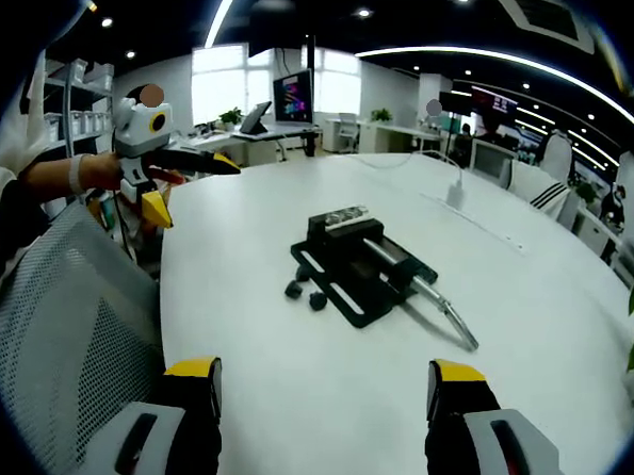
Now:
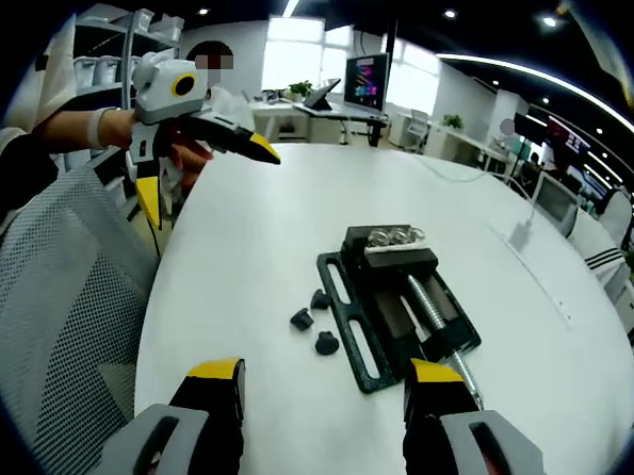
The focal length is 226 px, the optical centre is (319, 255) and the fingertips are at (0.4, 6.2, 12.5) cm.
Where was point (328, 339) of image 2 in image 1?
[318, 296]
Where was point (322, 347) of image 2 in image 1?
[314, 303]
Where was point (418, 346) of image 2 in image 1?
[386, 283]
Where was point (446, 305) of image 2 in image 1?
[400, 253]
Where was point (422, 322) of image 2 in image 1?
[383, 267]
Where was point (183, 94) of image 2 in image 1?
[158, 129]
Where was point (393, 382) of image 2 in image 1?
[376, 314]
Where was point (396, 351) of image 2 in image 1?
[370, 290]
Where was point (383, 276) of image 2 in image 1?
[344, 243]
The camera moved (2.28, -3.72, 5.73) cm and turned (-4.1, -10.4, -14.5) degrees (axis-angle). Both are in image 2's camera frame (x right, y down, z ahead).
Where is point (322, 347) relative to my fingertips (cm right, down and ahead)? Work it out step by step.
Match in image 1: (314, 303)
Lens distortion: too large to triangulate
Depth ≈ 16.4 cm
Right of the camera ≈ 0.2 cm
Down from the camera ≈ 7.1 cm
Offset = (right, down, depth) - fingertips = (0.2, 7.1, 16.4) - (0.4, 6.2, 12.5) = (-0.2, 0.9, 3.9) cm
Between the fingers? no
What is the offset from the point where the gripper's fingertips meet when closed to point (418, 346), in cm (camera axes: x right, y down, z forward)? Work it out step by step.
Match in image 1: (386, 283)
Lens distortion: too large to triangulate
Depth ≈ 15.2 cm
Right of the camera ≈ 7.5 cm
Down from the camera ≈ 7.0 cm
Offset = (right, down, depth) - fingertips = (7.5, 7.0, 15.2) - (0.4, 6.2, 12.5) = (7.1, 0.8, 2.7) cm
Between the fingers? no
